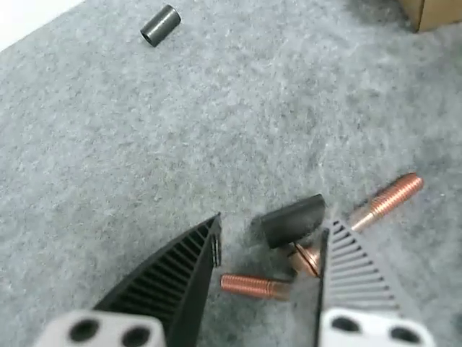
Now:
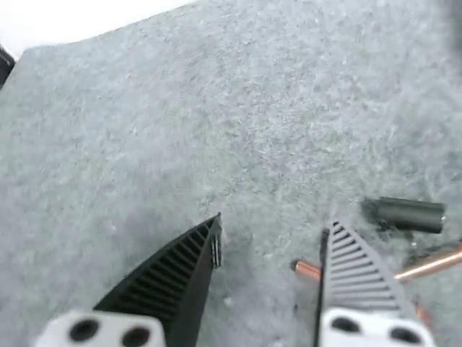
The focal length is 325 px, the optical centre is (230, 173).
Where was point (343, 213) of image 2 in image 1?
[252, 199]
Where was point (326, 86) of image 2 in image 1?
[215, 67]
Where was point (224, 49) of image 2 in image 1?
[106, 52]
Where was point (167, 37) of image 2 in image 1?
[47, 53]
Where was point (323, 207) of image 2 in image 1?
[232, 197]
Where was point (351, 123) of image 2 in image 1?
[245, 100]
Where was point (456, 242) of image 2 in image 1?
[369, 200]
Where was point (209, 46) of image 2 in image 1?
[91, 52]
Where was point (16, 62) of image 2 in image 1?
out of view
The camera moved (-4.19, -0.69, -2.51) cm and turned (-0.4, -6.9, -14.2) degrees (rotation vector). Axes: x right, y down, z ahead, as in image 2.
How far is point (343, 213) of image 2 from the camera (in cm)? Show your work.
In image 1: (252, 199)
Lens distortion: small
Without the rotation = (252, 199) rotated by (0.4, 6.9, 14.2) degrees = (284, 207)
Shift in x = 284 - 343 = -59 px
Pixels from centre = 284 - 230 = 54 px
Depth = (focal length · move right - pixels from centre · move ahead) / shift = (325 · (-4.19) - 54 · (-2.51)) / (-59) = (-1361.75 - (-135.54)) / (-59) = -1226.21 / (-59) = 20.8 cm
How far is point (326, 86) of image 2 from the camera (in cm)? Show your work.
In image 1: (215, 67)
Lens distortion: small
Without the rotation = (215, 67) rotated by (0.4, 6.9, 14.2) degrees = (281, 68)
Shift in x = 281 - 326 = -45 px
Pixels from centre = 281 - 230 = 51 px
Depth = (focal length · move right - pixels from centre · move ahead) / shift = (325 · (-4.19) - 51 · (-2.51)) / (-45) = (-1361.75 - (-128.01)) / (-45) = -1233.74 / (-45) = 27.4 cm
